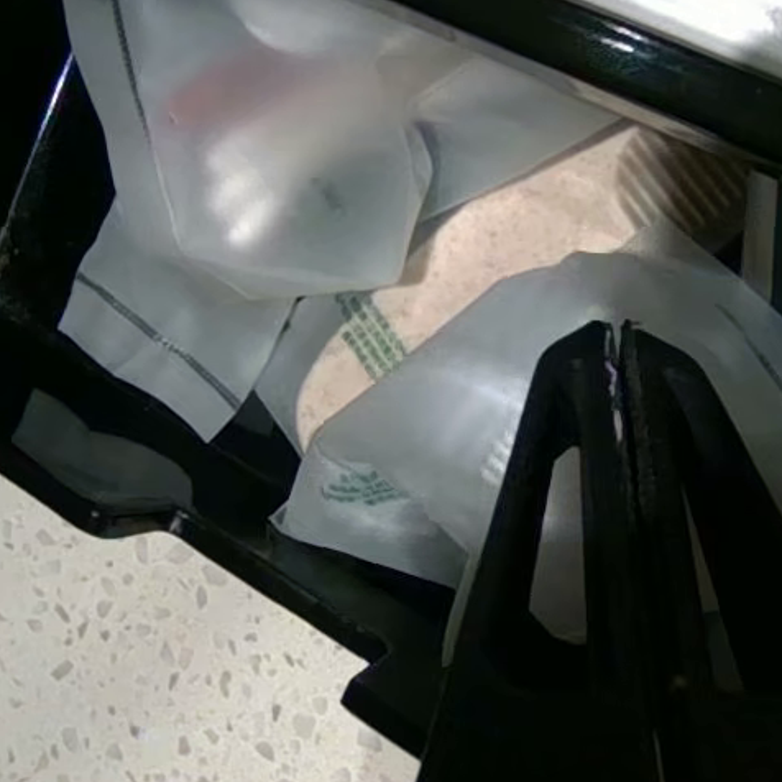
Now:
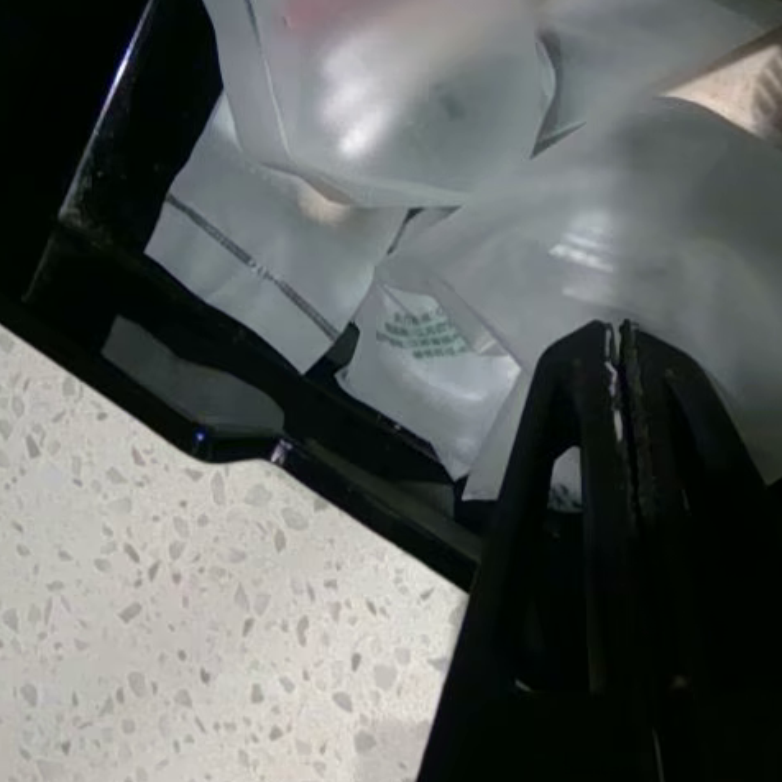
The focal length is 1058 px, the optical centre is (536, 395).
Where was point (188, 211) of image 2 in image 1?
[96, 288]
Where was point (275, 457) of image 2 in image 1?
[174, 529]
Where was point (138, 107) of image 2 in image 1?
[51, 186]
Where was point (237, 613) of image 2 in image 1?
[163, 668]
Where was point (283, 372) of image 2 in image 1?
[190, 440]
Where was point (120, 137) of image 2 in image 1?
[34, 216]
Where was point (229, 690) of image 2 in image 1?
[157, 743]
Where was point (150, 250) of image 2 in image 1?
[63, 326]
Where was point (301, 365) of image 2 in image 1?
[206, 433]
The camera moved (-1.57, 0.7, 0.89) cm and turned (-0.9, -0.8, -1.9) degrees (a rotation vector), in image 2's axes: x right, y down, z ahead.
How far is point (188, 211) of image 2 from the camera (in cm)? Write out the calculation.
In image 1: (96, 288)
Lens distortion: small
With the camera's turn undone = (96, 288) rotated by (0.9, 0.8, 1.9) degrees = (116, 258)
Parallax in x = 116 − 188 = -72 px
Pixels from centre = 116 − 536 = -420 px
Depth = (focal length × move right − pixels from centre × move ahead) ÷ parallax = (1058 × (-1.57) − (-420) × 0.89) ÷ (-72) = (-1661.06 − (-373.8)) ÷ (-72) = -1287.26 ÷ (-72) = 17.9 cm
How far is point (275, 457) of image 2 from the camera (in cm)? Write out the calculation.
In image 1: (174, 529)
Lens distortion: small
With the camera's turn undone = (174, 529) rotated by (0.9, 0.8, 1.9) degrees = (187, 500)
Parallax in x = 187 − 275 = -88 px
Pixels from centre = 187 − 536 = -349 px
Depth = (focal length × move right − pixels from centre × move ahead) ÷ parallax = (1058 × (-1.57) − (-349) × 0.89) ÷ (-88) = (-1661.06 − (-310.61)) ÷ (-88) = -1350.45 ÷ (-88) = 15.3 cm
